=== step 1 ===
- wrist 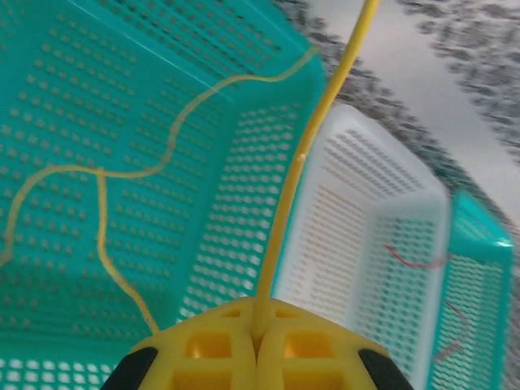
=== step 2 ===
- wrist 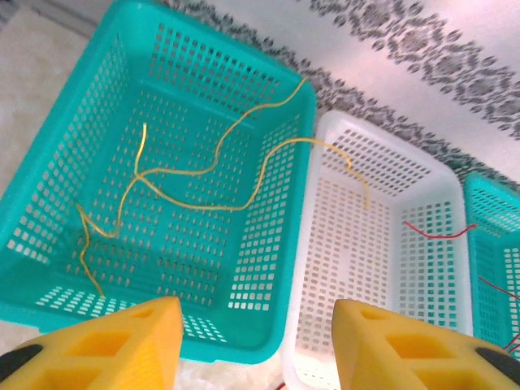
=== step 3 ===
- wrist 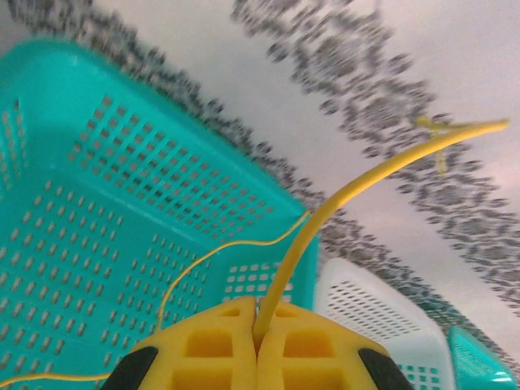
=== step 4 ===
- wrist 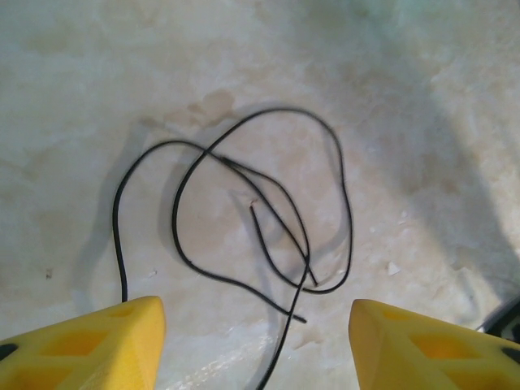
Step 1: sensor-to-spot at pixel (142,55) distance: 0.300 metres
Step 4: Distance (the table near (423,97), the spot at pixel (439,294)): 0.216 metres
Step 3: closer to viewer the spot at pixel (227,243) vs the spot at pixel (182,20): The spot at pixel (182,20)
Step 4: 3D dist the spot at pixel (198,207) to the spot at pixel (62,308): 0.100 metres
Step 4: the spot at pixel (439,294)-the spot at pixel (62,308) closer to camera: The spot at pixel (62,308)
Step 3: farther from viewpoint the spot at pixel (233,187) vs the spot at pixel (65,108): The spot at pixel (233,187)
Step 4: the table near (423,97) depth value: 0.362 metres
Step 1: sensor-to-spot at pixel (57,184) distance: 0.259 metres
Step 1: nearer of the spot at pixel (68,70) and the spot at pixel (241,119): The spot at pixel (68,70)
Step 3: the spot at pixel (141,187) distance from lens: 0.281 metres
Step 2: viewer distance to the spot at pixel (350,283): 0.471 metres
